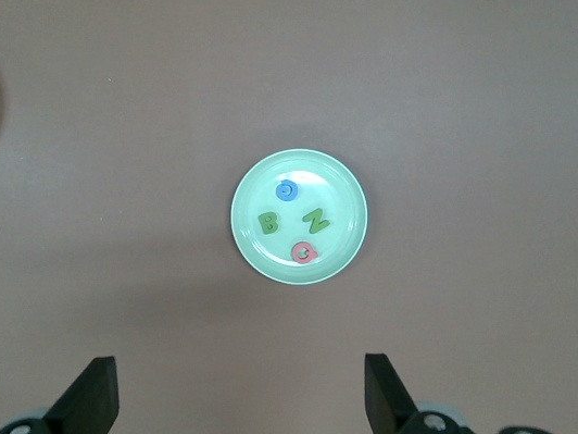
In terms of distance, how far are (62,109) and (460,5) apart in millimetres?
609

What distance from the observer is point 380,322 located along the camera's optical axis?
652mm

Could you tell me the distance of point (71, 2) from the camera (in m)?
0.604

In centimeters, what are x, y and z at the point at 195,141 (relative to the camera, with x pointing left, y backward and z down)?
(14.2, -62.5, -11.3)

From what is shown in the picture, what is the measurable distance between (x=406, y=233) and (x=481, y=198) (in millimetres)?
121

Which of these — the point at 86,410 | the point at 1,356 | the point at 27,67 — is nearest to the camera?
the point at 86,410

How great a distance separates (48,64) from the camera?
61.2 centimetres

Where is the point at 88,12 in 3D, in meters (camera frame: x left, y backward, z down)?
(0.300, -0.606, -0.306)

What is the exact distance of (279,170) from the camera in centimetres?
62.5

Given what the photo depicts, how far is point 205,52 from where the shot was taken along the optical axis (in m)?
0.613

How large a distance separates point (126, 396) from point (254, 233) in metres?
0.337

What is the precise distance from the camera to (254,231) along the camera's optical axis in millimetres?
632

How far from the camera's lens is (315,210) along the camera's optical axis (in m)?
0.631

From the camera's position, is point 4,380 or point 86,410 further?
point 4,380

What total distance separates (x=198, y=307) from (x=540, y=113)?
58.6cm

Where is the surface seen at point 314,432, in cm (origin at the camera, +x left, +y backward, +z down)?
(-4.0, -66.7, 33.9)

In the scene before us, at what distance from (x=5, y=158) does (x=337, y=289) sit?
0.550 metres

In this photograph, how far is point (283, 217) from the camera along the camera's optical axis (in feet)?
2.076

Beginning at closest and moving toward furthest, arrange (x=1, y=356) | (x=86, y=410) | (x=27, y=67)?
(x=86, y=410)
(x=27, y=67)
(x=1, y=356)

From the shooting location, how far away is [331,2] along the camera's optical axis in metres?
0.608

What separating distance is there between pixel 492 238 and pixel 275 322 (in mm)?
351

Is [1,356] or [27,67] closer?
[27,67]

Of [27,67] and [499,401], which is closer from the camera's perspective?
[27,67]
